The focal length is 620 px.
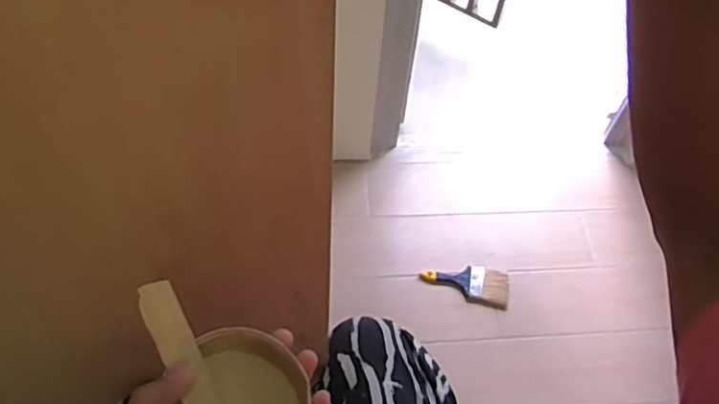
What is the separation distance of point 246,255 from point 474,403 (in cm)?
118.1

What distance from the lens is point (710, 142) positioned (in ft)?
0.942

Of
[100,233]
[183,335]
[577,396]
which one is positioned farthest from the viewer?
[577,396]

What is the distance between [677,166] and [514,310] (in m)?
1.375

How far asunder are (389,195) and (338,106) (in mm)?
306

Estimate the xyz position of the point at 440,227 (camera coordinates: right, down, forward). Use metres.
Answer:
(0.228, 0.073, 1.742)

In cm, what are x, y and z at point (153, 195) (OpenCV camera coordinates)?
(-14.2, -0.5, 43.0)

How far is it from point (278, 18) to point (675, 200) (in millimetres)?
225

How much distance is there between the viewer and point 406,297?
1673 millimetres

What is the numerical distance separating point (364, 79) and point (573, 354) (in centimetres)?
86.2

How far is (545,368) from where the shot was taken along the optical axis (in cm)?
152.3

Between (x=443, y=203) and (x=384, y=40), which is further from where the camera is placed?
(x=443, y=203)

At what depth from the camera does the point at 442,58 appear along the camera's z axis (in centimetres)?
214.6

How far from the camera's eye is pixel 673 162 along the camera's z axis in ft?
1.008

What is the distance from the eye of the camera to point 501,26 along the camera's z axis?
2.017 m

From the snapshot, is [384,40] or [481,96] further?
[481,96]

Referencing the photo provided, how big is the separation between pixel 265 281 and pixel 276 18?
29.9cm

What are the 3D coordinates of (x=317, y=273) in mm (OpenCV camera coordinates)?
(-37, 62, 542)

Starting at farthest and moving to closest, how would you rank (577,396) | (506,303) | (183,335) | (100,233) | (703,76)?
(506,303) > (577,396) > (100,233) > (183,335) > (703,76)

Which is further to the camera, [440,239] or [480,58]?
[480,58]

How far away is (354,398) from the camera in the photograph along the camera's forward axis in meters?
0.693

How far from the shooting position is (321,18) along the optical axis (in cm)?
30.9

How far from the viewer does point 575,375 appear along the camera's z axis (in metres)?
1.496
